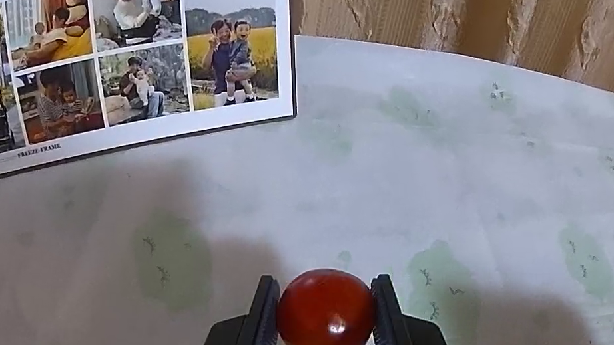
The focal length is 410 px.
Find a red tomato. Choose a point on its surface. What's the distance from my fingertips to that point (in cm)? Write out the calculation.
Where the fingertips would meet: at (324, 289), depth ≈ 13.1 cm
Red tomato: at (327, 306), depth ≈ 11.4 cm
Forward = object depth - fingertip depth = 11.4 - 13.1 = -1.7 cm
Right of the fingertips ≈ 0.1 cm
Down from the fingertips ≈ 0.1 cm
Total distance = √(forward² + right² + down²) = √((-1.7)² + 0.1² + 0.1²) = 1.7 cm
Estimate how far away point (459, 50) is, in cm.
69.3
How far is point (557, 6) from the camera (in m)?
0.60
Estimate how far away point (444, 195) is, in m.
0.28
